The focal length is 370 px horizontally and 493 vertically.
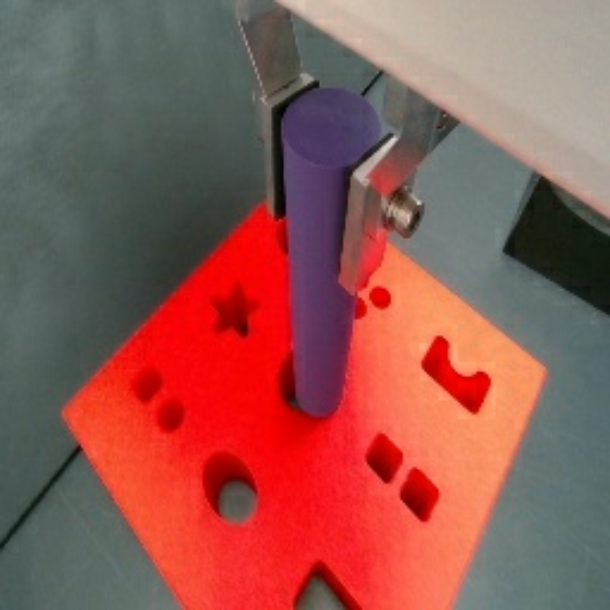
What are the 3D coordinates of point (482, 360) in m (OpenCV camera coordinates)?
(0.126, 0.027, 0.253)

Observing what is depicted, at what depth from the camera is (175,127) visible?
31.7cm

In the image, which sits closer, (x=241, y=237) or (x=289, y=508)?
(x=289, y=508)

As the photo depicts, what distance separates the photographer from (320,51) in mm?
412

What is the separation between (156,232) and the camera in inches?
12.14

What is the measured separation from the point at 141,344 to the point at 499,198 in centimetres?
36.1

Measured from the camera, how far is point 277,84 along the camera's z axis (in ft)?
0.430

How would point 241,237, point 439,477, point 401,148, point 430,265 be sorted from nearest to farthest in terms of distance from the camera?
point 401,148
point 439,477
point 241,237
point 430,265

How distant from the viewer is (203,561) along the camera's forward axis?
7.98 inches

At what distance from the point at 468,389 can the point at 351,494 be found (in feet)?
0.339

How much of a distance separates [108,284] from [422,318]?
0.237m

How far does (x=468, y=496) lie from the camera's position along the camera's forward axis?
0.216 meters

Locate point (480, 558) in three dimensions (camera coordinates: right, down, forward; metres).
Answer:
(0.122, 0.126, 0.247)

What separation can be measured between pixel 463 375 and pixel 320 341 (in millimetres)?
123

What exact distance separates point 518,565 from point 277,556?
6.49 inches

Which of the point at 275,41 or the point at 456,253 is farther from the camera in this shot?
the point at 456,253

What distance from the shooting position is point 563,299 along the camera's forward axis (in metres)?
0.335

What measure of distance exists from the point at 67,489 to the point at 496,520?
0.303 m

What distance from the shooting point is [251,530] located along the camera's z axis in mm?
209

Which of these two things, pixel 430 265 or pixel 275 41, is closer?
pixel 275 41

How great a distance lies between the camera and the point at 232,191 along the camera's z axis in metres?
0.351

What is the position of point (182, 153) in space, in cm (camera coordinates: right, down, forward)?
(-10.0, -10.0, 32.1)

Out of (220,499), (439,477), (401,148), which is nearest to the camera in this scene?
(401,148)
